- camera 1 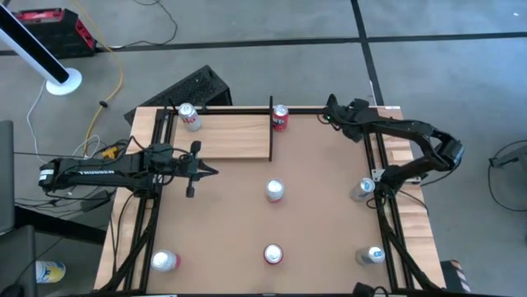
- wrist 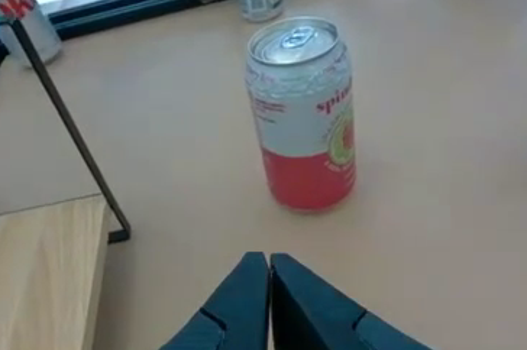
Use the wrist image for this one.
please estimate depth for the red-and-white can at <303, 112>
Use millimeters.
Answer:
About 277mm.
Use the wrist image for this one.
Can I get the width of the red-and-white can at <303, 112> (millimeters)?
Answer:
It measures about 64mm.
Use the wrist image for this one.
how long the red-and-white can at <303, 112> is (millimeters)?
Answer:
I'd say 132mm.
